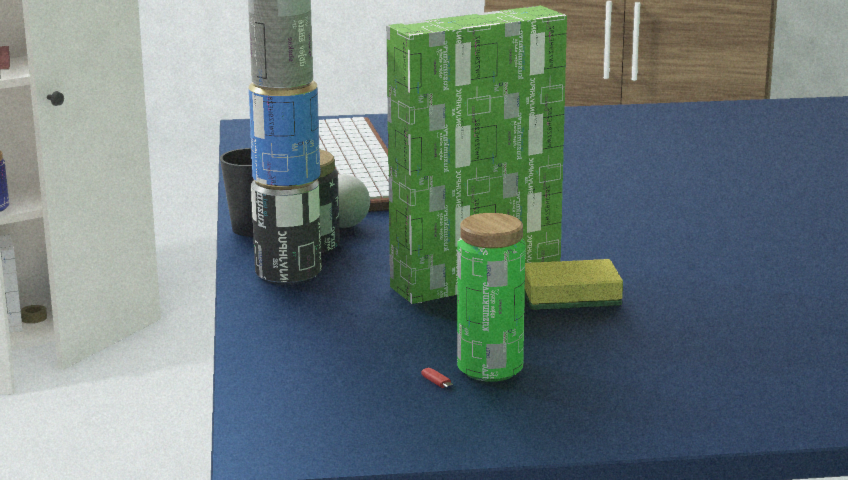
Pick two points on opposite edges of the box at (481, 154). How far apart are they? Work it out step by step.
True size ≈ 19.3 cm
Edges: (388, 156), (562, 153)
Size in pixels = √((562 − 388)² + (156 − 153)²) = 174 px
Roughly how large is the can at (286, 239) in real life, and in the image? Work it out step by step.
True size ≈ 10.9 cm
Edges: (285, 189), (288, 284)
Size in pixels = √((288 − 285)² + (284 − 189)²) = 95 px
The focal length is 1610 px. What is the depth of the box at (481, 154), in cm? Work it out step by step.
Distance = focal length × true size / size in pixels = 1610 × 19.3 / 174 = 178.6 cm
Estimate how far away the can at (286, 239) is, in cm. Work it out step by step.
Distance = focal length × true size / size in pixels = 1610 × 10.9 / 95 = 184.7 cm
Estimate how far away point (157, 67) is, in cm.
448.9
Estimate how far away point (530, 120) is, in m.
1.708
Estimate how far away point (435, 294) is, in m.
1.723
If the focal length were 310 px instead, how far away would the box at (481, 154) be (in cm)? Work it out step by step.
Distance = focal length × true size / size in pixels = 310 × 19.3 / 174 = 34.4 cm
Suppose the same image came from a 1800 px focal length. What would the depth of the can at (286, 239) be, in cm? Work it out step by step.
Distance = focal length × true size / size in pixels = 1800 × 10.9 / 95 = 206.5 cm
